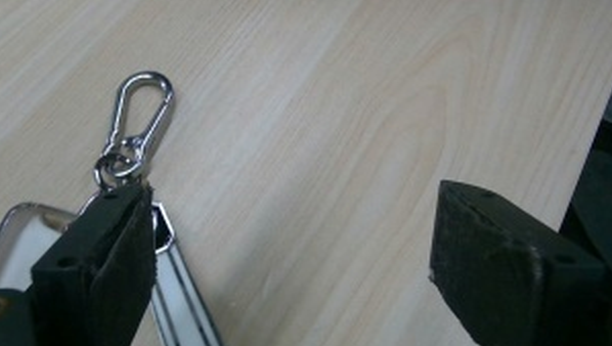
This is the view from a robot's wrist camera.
What's the z-distance of the striped strap at (189, 342) from the camera? Tell me briefly. Answer: About 0.126 m.
Check which of the surface at (23, 240) and the silver carabiner clip at (144, 117) is farther from the camera. Tell me briefly. Answer: Looks like the silver carabiner clip at (144, 117).
Camera distance of the surface at (334, 111)? Answer in a sentence. Answer: It's about 0.179 m away.
Estimate the camera's range to the surface at (553, 246). Answer in a sentence. Answer: The surface at (553, 246) sits about 0.075 m away.
please estimate depth for the surface at (531, 238)
Answer in a sentence. Answer: The camera is 0.077 m from the surface at (531, 238).
What's the distance to the surface at (183, 211) from the camera position? Answer in a sentence. Answer: The depth is 0.154 m.
Guess how far the surface at (103, 299) is from the lens. Answer in a sentence. Answer: The surface at (103, 299) sits about 0.068 m away.
